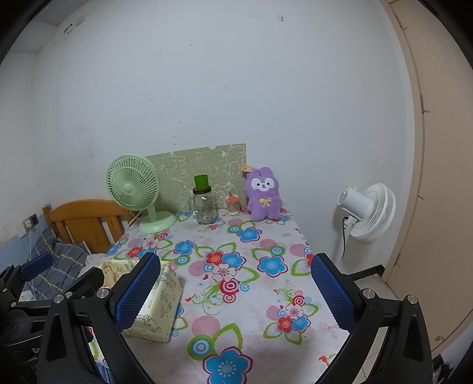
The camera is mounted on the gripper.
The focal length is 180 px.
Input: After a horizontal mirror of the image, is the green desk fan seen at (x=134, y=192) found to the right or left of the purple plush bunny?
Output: Right
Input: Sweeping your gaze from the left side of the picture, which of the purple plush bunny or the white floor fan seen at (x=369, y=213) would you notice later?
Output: The white floor fan
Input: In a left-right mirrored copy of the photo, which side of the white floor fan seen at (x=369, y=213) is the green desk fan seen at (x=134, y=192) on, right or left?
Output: Right
